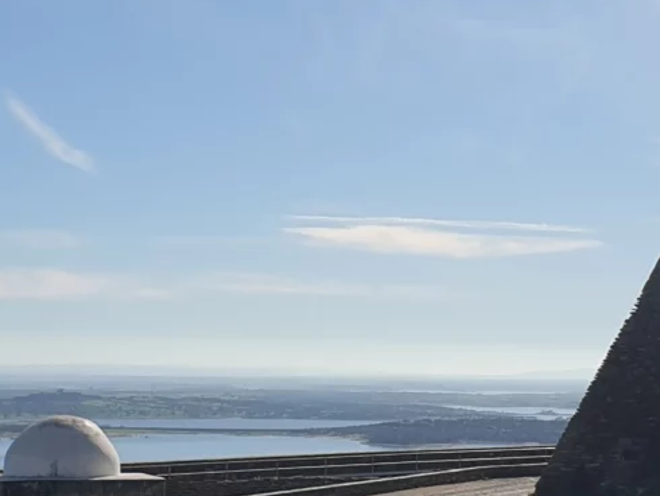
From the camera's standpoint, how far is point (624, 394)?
26471 mm

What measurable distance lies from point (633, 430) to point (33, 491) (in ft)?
39.3

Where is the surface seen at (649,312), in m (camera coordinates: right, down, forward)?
(6.86, 1.38, 27.29)

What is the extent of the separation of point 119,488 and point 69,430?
1899mm

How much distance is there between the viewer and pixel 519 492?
86.5 feet

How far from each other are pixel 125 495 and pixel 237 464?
4766 millimetres

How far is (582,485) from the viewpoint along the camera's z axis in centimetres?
2547

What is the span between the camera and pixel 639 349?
2693 centimetres

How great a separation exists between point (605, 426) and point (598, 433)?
216mm

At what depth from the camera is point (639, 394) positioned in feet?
86.5

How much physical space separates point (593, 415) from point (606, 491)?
1.71 metres

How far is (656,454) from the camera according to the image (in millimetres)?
25417

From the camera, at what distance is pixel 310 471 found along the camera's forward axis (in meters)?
28.4

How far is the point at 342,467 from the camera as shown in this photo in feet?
95.7

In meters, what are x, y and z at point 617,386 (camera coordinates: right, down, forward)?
(6.02, 2.90, 26.58)

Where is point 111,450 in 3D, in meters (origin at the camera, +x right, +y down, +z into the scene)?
(-4.27, 3.96, 24.68)

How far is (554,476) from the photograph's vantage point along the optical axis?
1007 inches

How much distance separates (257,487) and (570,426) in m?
6.66
